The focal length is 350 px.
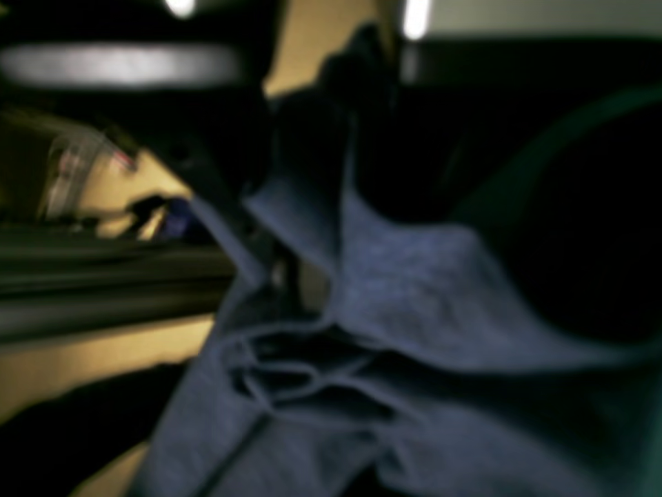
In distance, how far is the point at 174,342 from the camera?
4.763ft

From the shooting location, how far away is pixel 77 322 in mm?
261

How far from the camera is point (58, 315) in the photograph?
250 millimetres

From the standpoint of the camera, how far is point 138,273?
287 millimetres

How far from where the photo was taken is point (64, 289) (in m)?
0.252

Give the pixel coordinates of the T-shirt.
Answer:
[413, 297]

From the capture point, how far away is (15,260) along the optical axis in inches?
9.35

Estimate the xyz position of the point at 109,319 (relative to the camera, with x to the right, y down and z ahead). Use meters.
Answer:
(-0.166, 0.054, 0.277)

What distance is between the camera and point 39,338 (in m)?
0.249

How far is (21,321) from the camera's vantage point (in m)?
0.235
